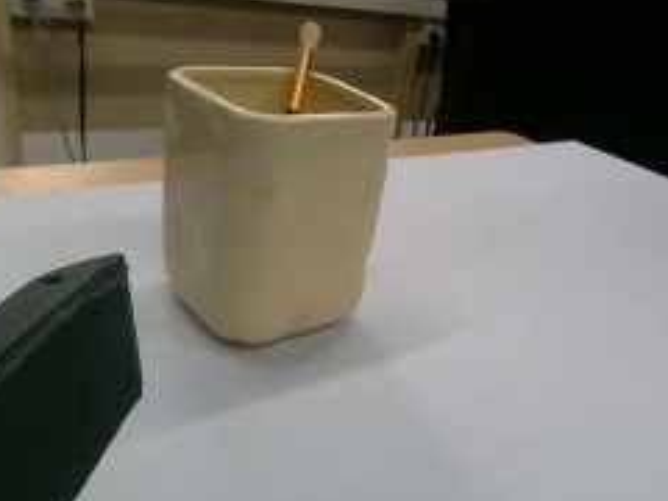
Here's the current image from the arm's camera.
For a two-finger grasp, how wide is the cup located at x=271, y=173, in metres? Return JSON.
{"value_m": 0.098}
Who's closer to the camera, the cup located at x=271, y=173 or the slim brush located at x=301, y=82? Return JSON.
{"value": "cup"}
